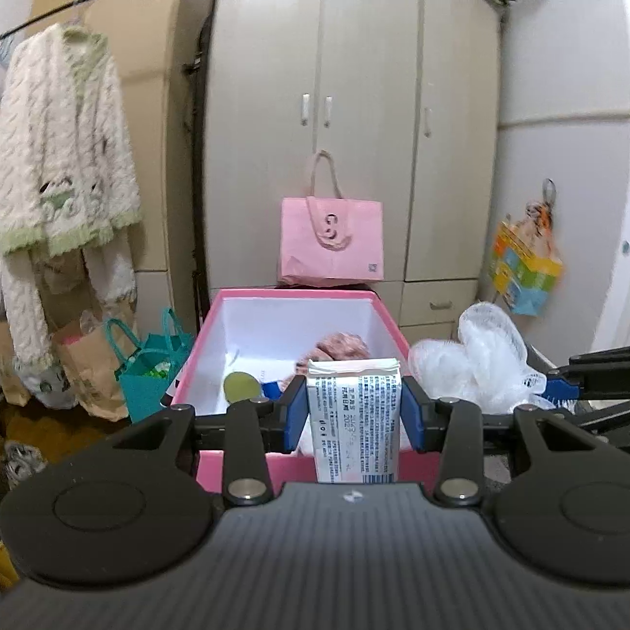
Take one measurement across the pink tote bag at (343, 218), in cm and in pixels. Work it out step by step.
Real size: about 31.0 cm
Endpoints: (281, 218), (382, 218)
Apparent size = 382 - 281 = 101 px
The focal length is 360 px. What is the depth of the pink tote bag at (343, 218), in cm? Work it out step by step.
Distance from the camera = focal length * real size / apparent size = 360 * 31.0 / 101 = 110.5 cm
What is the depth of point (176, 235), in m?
1.227
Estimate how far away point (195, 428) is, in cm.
9.2
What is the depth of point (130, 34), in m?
0.828
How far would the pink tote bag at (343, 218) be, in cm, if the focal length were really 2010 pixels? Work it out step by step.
Distance from the camera = focal length * real size / apparent size = 2010 * 31.0 / 101 = 616.9 cm
